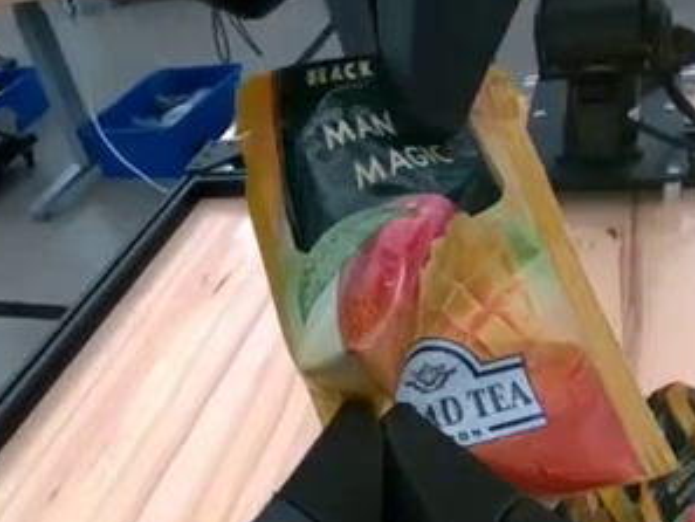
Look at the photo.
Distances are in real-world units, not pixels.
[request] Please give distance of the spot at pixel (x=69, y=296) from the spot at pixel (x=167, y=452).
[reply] Around 200.2 centimeters.
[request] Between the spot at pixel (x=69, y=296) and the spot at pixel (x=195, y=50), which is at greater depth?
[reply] The more distant is the spot at pixel (x=195, y=50).
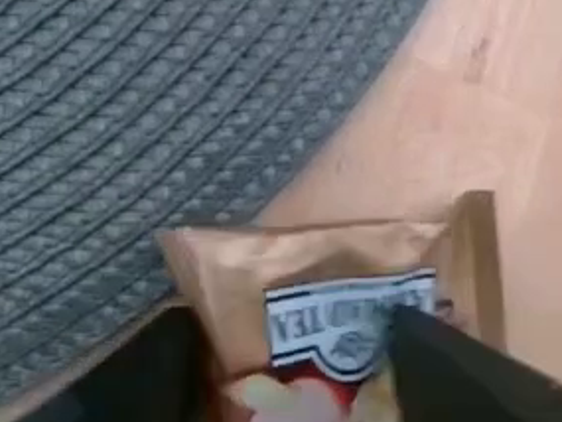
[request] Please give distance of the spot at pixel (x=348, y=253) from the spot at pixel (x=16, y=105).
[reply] Around 5.7 centimeters.
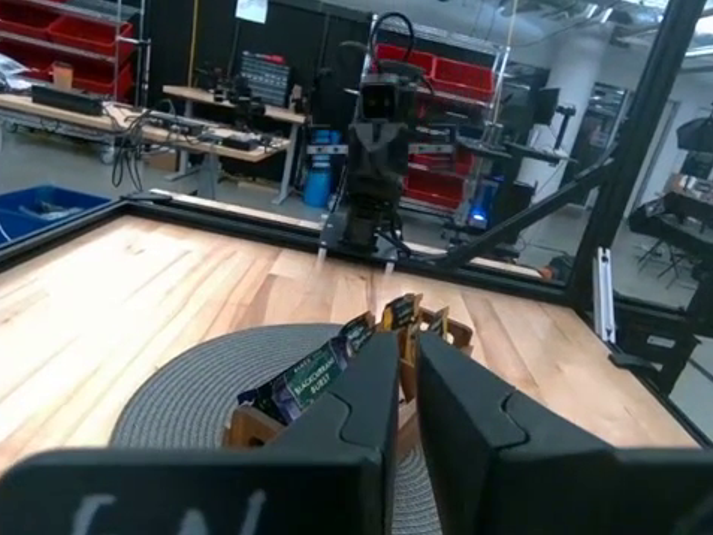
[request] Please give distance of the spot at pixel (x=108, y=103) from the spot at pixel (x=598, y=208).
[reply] Around 231.9 centimeters.
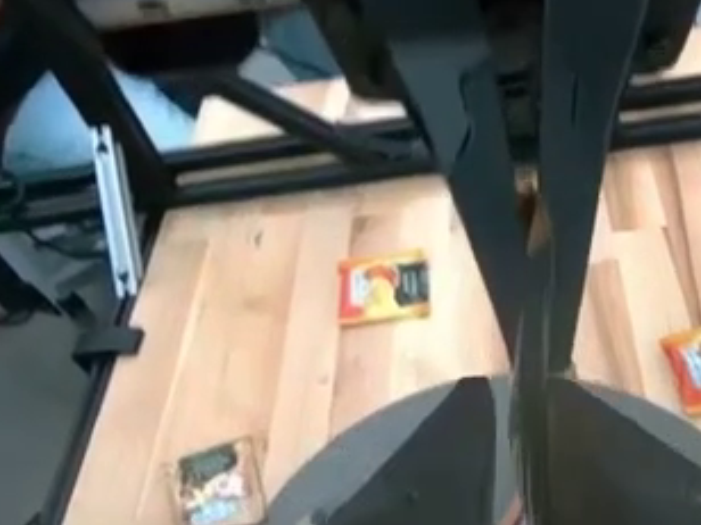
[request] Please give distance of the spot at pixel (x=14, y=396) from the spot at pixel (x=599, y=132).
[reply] Around 187.0 centimeters.
